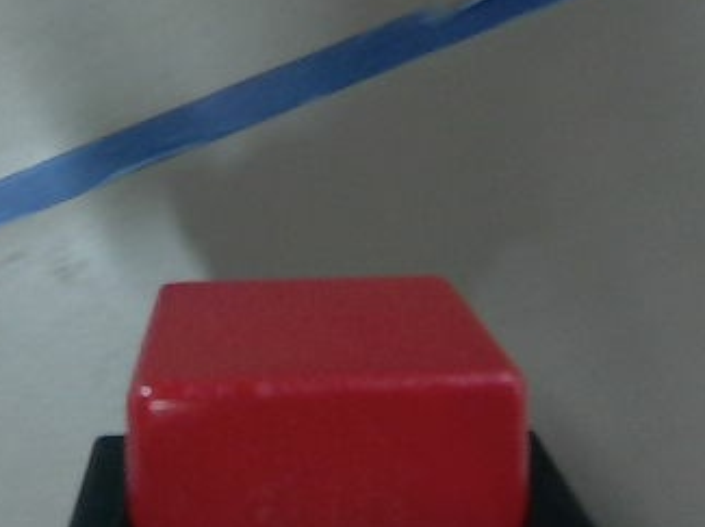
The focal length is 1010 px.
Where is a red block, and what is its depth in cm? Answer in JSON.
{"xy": [326, 434], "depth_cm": 12.6}
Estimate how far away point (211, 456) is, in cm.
12.7
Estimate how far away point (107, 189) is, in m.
0.227
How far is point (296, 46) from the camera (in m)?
0.223
